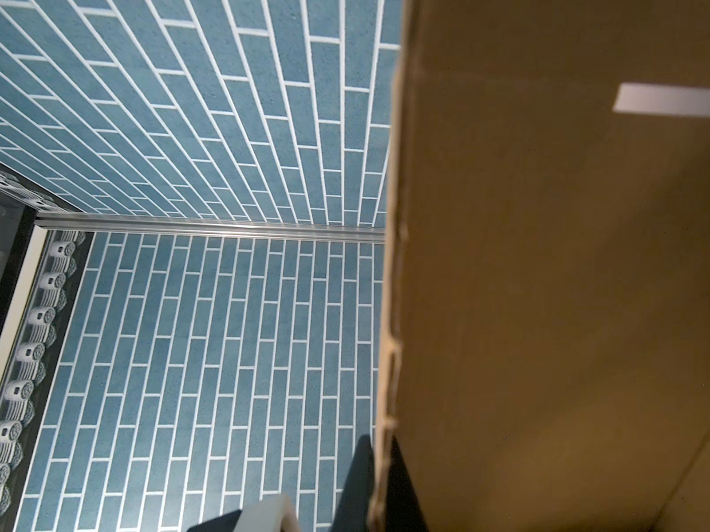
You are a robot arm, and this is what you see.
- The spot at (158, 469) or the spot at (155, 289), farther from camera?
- The spot at (155, 289).
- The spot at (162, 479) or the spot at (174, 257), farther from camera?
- The spot at (174, 257).
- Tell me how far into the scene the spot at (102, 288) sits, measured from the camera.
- 79.8 centimetres.
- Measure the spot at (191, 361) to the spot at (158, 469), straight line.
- 22.0 centimetres.
